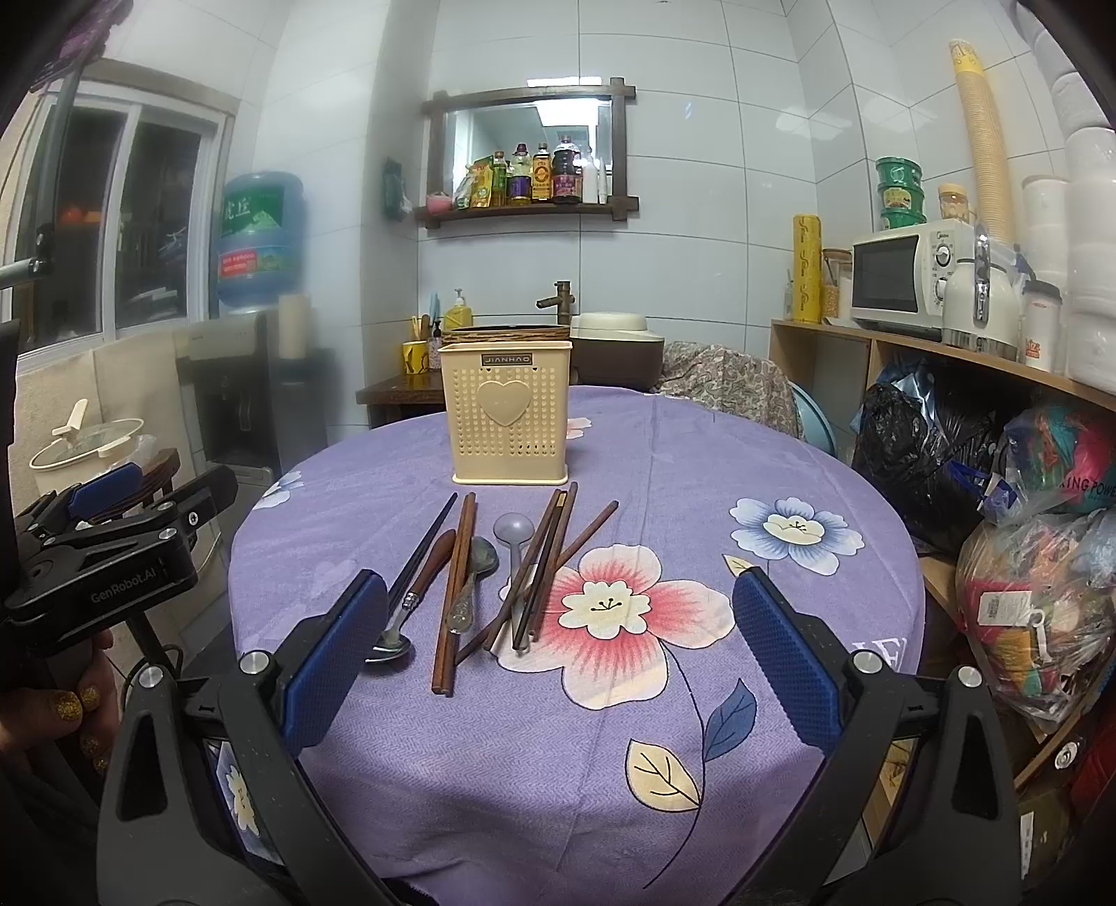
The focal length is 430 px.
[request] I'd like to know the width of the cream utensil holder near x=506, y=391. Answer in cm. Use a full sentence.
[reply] From the image, the width of the cream utensil holder near x=506, y=391 is estimated at 13.1 centimetres.
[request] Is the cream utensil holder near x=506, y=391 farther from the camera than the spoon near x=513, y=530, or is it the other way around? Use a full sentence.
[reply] Of the two, the cream utensil holder near x=506, y=391 and the spoon near x=513, y=530, the farther is the cream utensil holder.
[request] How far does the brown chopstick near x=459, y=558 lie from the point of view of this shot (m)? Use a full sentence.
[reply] In this image, the depth of the brown chopstick near x=459, y=558 is roughly 0.328 metres.
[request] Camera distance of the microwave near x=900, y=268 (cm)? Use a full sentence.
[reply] The microwave near x=900, y=268 lies at roughly 70.7 centimetres from the camera.
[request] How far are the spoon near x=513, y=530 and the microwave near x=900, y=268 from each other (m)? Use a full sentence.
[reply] From the spoon near x=513, y=530 to the microwave near x=900, y=268 it is 1.042 metres.
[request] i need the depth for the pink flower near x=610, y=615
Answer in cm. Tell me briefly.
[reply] The pink flower near x=610, y=615 sits 27.8 centimetres from the camera.
